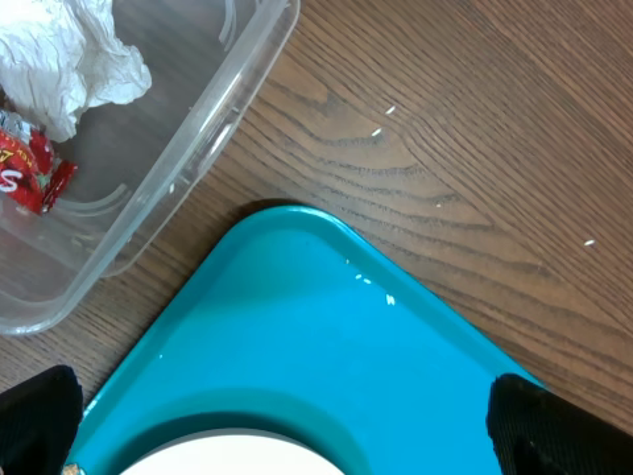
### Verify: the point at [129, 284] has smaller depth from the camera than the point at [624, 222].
yes

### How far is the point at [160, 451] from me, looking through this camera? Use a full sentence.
The point at [160, 451] has a depth from the camera of 23.7 cm.

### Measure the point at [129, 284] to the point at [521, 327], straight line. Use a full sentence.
Measured point to point, the point at [129, 284] and the point at [521, 327] are 25.0 cm apart.

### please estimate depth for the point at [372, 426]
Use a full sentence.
The point at [372, 426] has a depth from the camera of 28.0 cm.

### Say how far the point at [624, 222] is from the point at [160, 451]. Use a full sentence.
From the point at [624, 222] to the point at [160, 451] it is 32.6 cm.

